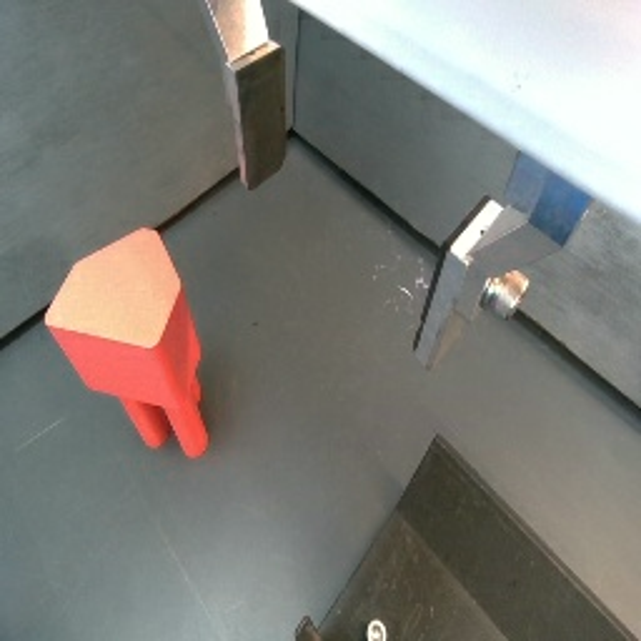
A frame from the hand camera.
Estimate the camera's range to the light grey wall at column 401, row 146.
Answer: 12.9 inches
For the surface at column 36, row 336 and the surface at column 246, row 88, whose distance to the camera is larger?
Answer: The surface at column 36, row 336
Report the depth value at the surface at column 517, row 459.
Answer: 9.4 inches
Distance between the light grey wall at column 401, row 146 and the surface at column 344, row 401 please
Answer: 6.8 inches
